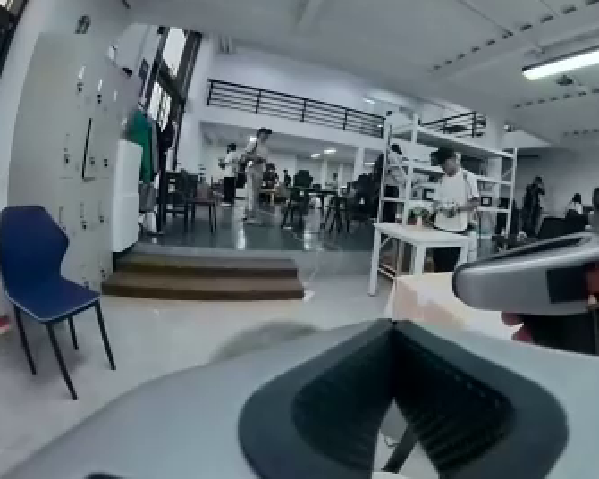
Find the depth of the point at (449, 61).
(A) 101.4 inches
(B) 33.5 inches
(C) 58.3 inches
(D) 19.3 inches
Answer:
A
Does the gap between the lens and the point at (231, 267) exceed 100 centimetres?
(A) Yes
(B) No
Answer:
A
